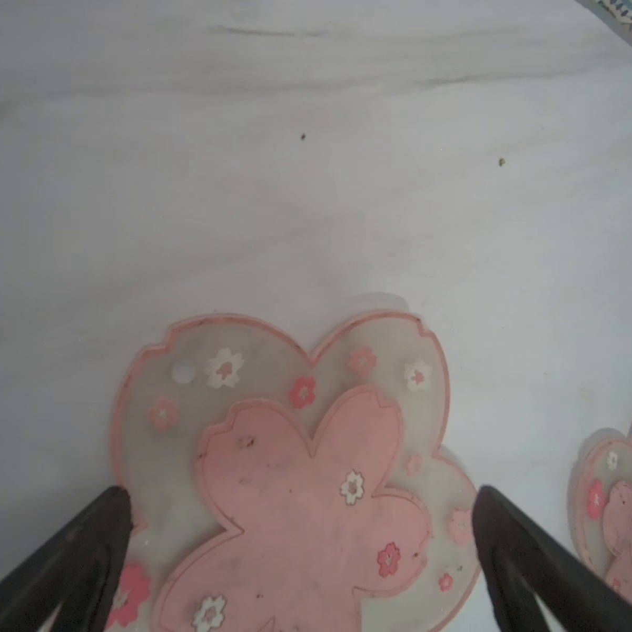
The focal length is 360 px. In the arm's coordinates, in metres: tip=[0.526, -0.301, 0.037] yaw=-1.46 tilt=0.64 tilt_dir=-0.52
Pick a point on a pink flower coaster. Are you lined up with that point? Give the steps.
Pink flower coaster: pixel (293, 465)
Where the gripper would land if it went straight down: (268, 476)
Gap right in the image: about 0.008 m
Gap up in the image: about 0.002 m
Image right, in the arm's axes = (cos(yaw), sin(yaw)) = (cos(-1.46), sin(-1.46)) = (0.111, -0.994)
Image up, in the arm's axes = (-sin(yaw), cos(yaw)) = (0.994, 0.111)
Move = gap right * image right + gap up * image up = 0.008 * (0.111, -0.994) + 0.002 * (0.994, 0.111) = (0.003, -0.008) m
Target = tip + move = (0.526, -0.301) + (0.003, -0.008) = (0.529, -0.309) m
Length of the move = sqrt(0.003^2 + (-0.008)^2) = 0.009 m
Lined up (within 0.02 m)? 0.009 < 0.02, so yes
